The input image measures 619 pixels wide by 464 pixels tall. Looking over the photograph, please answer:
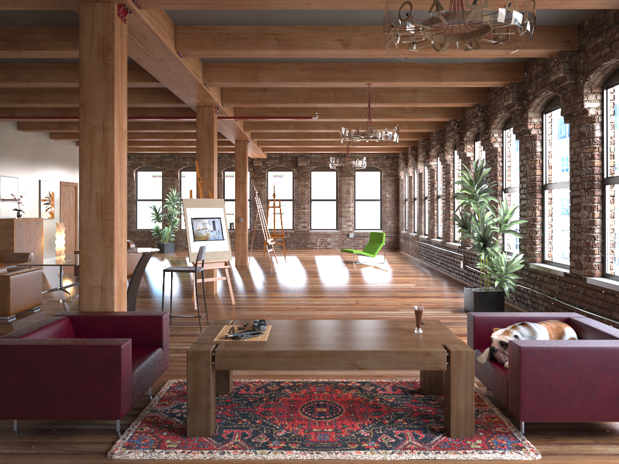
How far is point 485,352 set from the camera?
12.2ft

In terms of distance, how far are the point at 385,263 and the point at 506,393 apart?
10.4 meters

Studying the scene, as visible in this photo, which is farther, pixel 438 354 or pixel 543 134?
pixel 543 134

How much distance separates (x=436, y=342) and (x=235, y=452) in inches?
55.4

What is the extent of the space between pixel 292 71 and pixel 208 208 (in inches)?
93.3

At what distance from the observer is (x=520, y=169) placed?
7.45 metres

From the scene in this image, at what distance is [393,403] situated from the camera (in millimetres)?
3829

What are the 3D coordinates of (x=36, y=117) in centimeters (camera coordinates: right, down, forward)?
(-486, -160, 954)

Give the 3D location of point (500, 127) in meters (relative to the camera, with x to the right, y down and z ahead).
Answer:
(3.06, -1.27, 8.58)

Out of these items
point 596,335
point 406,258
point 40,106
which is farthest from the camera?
point 406,258

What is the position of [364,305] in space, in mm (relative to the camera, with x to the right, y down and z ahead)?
(808, 1434, 7821)

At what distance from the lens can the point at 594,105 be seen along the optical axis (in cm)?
564

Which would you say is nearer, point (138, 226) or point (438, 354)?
point (438, 354)

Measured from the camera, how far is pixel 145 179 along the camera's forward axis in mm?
18159

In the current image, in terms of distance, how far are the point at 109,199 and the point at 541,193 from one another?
216 inches

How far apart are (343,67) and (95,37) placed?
369cm

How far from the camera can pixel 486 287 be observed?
720cm

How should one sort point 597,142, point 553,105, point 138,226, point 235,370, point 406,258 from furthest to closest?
point 138,226 → point 406,258 → point 553,105 → point 597,142 → point 235,370

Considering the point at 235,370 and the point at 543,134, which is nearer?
the point at 235,370

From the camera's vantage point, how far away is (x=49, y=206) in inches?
514

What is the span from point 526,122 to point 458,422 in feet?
16.4

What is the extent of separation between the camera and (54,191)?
43.9 feet

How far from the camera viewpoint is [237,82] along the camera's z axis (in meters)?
7.25
